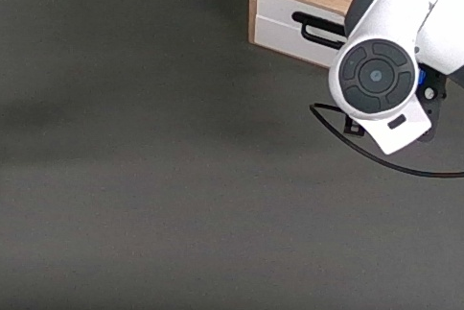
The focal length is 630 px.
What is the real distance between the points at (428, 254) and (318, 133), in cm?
26.4
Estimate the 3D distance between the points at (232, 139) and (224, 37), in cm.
20.0
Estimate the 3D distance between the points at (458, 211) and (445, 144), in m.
0.117
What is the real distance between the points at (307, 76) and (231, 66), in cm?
13.8
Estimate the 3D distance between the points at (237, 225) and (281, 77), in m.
0.279
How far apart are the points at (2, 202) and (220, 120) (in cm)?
40.3
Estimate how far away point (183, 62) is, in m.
1.152
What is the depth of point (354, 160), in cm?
107.2
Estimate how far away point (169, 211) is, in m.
1.057
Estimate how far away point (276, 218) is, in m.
1.045
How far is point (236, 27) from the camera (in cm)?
116.9
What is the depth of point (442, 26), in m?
0.576
